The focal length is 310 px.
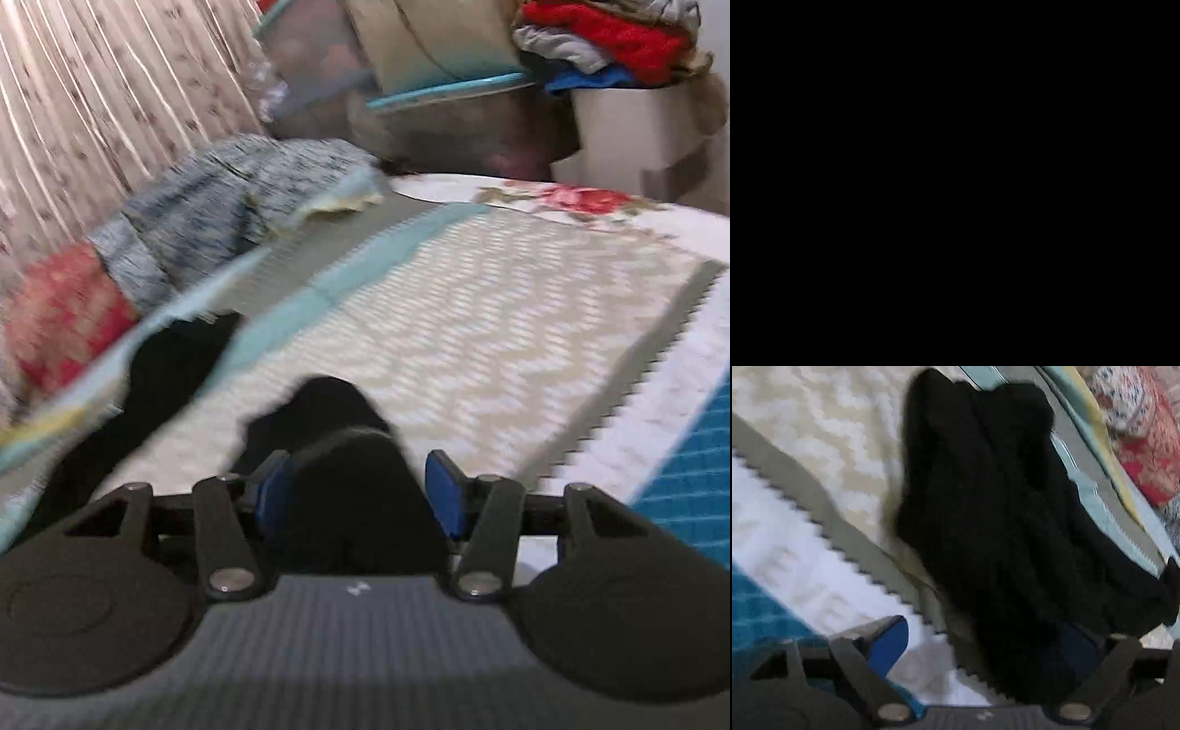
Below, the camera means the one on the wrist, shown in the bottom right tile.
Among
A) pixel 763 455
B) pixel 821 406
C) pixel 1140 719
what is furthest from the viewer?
pixel 821 406

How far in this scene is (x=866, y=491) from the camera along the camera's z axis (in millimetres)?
208

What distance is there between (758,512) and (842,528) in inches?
2.23

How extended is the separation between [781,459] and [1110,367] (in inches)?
24.16

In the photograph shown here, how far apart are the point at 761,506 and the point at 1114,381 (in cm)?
63.5

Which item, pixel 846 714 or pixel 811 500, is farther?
pixel 811 500

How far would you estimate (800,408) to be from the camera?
0.19m

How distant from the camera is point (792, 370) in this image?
0.619 ft

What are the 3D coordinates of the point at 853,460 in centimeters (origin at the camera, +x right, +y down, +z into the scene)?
(-7.3, -6.2, 20.7)

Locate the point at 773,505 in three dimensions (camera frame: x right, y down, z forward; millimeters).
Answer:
(-111, -26, 164)

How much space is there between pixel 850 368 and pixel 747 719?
0.869 ft

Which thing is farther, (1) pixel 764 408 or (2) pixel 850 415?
(2) pixel 850 415

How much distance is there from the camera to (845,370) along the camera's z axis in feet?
0.73

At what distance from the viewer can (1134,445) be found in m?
0.57

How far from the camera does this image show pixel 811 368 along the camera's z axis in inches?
7.87

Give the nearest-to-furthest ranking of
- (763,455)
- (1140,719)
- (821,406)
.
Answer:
(1140,719) < (763,455) < (821,406)

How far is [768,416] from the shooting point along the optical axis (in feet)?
0.56

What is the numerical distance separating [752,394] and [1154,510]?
85.2 cm

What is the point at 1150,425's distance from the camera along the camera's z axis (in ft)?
1.81

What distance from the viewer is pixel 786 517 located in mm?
168

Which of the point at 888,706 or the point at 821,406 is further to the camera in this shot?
the point at 821,406

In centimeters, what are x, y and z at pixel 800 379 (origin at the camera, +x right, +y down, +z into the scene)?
(-12.3, -12.8, 19.1)

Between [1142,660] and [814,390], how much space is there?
0.26 meters
